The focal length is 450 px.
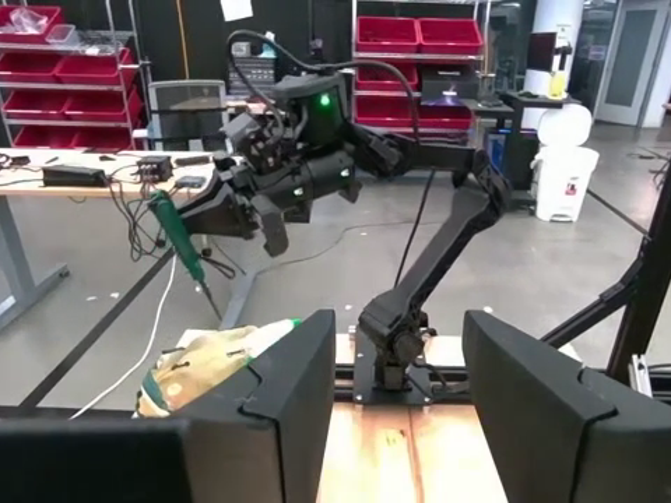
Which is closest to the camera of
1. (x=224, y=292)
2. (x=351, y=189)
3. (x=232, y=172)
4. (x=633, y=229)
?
(x=232, y=172)

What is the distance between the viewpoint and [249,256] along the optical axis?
315.6cm

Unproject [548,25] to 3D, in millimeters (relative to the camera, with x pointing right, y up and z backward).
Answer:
(1829, 1936, -3764)

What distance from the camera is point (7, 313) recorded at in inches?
95.87

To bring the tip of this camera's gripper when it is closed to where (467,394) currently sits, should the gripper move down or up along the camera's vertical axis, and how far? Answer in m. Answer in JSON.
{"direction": "down", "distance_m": 0.210}

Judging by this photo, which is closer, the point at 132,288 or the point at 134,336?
the point at 134,336

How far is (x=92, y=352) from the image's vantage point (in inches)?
87.05

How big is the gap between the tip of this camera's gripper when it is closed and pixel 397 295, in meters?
0.589

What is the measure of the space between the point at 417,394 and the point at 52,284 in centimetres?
273.1

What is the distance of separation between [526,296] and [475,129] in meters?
1.743

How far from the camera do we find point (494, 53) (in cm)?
398.6

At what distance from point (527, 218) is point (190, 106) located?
2.750m

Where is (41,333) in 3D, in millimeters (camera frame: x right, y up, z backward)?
(-1484, -414, -2354)

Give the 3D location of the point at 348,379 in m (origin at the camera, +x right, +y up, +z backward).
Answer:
(0.023, -0.215, -0.759)

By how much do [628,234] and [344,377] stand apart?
3606 millimetres

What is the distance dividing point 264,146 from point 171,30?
423.2cm

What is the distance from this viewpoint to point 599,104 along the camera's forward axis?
17.438 ft

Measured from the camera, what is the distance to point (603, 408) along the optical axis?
0.058 meters

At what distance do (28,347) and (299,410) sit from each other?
8.725ft

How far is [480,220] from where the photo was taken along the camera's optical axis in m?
0.686

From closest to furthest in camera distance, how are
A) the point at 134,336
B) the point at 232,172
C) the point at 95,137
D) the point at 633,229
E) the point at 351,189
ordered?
the point at 232,172 → the point at 351,189 → the point at 134,336 → the point at 633,229 → the point at 95,137

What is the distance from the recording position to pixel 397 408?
0.714m

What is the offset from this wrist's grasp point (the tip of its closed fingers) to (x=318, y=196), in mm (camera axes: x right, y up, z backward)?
(-36, 83, -409)

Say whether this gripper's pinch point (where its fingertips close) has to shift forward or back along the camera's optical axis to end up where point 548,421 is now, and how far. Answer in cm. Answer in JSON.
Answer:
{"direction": "back", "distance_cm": 4.4}

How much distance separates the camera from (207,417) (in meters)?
0.061

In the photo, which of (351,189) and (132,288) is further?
(132,288)
